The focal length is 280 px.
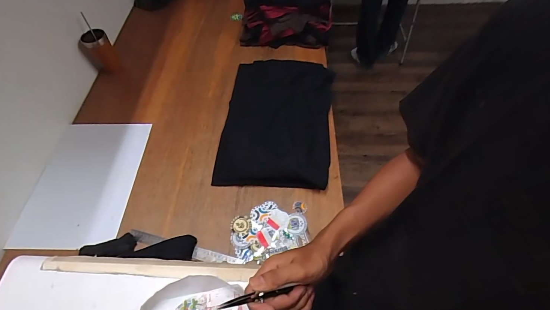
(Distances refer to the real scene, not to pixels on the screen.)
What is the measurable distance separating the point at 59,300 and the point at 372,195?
1.936 ft

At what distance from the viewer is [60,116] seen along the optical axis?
3.286ft

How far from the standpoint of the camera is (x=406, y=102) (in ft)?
1.47

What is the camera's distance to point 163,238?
0.75m

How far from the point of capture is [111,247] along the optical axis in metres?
0.72

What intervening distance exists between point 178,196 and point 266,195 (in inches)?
10.14

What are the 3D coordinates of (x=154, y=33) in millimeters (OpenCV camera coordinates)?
(-497, -502, 1166)

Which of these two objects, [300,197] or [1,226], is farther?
[1,226]

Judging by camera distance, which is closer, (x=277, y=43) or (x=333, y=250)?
(x=333, y=250)

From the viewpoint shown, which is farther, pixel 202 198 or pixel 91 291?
pixel 202 198

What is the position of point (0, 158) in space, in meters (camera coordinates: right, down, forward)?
(-0.846, 0.011, 0.868)

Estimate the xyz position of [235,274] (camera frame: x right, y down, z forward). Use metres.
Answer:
(-0.075, 0.230, 0.543)

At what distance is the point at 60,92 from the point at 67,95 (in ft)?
0.08

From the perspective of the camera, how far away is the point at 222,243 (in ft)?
2.43

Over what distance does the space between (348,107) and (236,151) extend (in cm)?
136.9

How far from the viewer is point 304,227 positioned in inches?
29.76

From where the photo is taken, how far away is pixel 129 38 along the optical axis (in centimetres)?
113.6

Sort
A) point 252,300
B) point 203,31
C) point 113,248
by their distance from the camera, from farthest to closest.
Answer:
point 203,31, point 113,248, point 252,300

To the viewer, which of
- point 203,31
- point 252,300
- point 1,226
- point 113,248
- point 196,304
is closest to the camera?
point 252,300

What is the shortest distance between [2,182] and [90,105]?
0.35m

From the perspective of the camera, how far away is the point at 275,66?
1.06m

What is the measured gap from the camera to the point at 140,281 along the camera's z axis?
0.53 metres

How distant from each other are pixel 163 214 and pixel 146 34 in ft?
2.57
